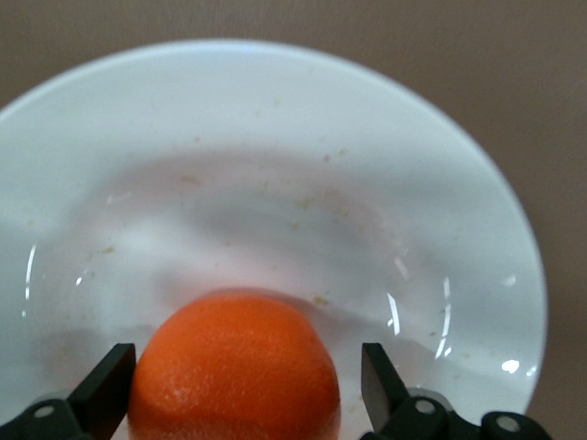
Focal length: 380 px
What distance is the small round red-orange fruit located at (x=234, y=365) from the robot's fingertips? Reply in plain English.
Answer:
The small round red-orange fruit located at (x=234, y=365) lies roughly 4.7 cm from the fingertips.
